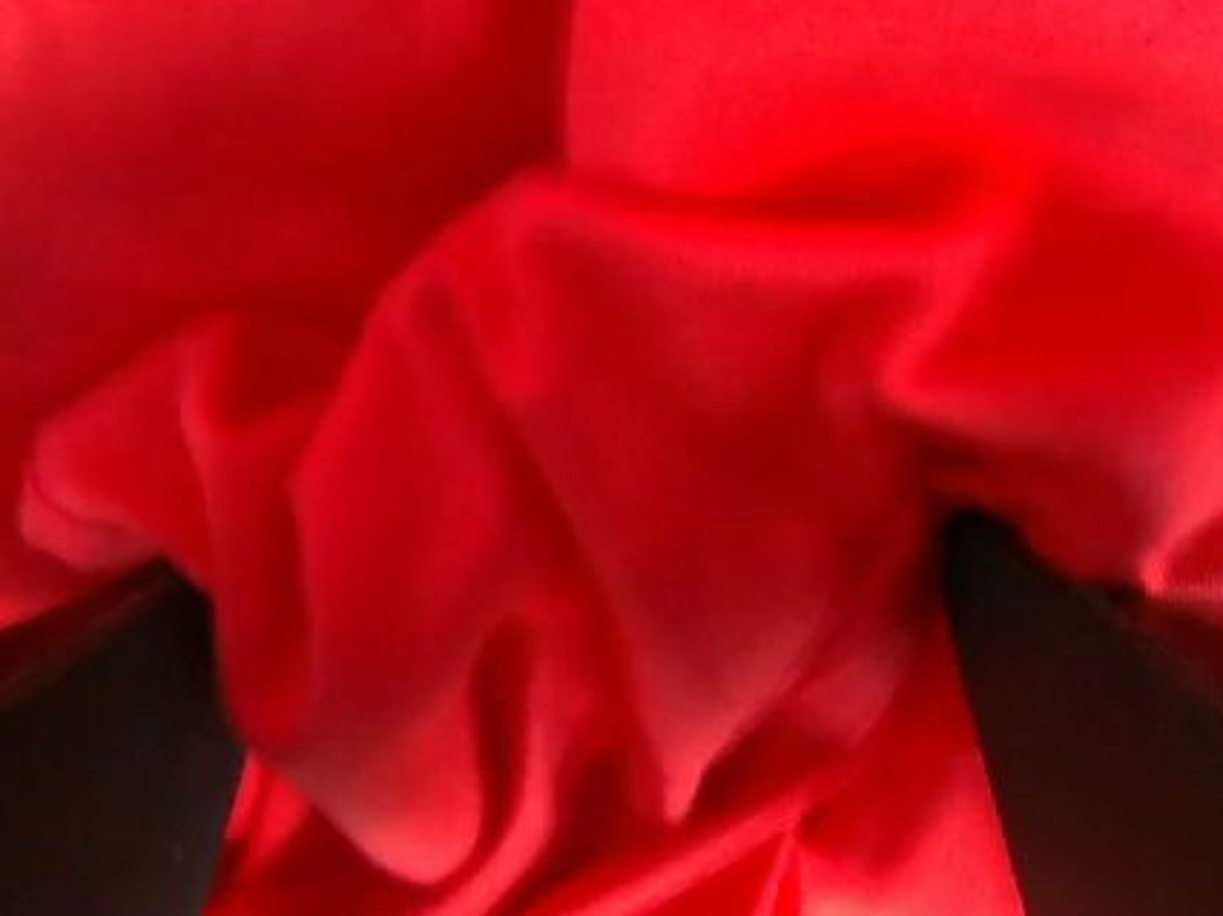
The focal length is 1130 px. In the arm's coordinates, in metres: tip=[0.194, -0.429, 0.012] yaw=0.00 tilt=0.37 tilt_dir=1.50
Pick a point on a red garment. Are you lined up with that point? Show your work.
Red garment: at (1014, 78)
Going straight down, the gripper lands at: (611, 526)
Error right in the image ≈ 0.038 m
Error up in the image ≈ 0.062 m
Image right, in the arm's axes = (cos(yaw), sin(yaw)) = (cos(0.00), sin(0.00)) = (1.000, 0.000)
Image up, in the arm's axes = (-sin(yaw), cos(yaw)) = (0.000, 1.000)
Move = error right × image right + error up × image up = 0.038 × (1.000, 0.000) + 0.062 × (0.000, 1.000) = (0.038, 0.062) m
New position = tip + move = (0.194, -0.429) + (0.038, 0.062) = (0.232, -0.367) m
Length of the move = √(0.038² + 0.062²) = 0.073 m
Lined up (within 0.02 m)? 0.073 ≥ 0.02, so no
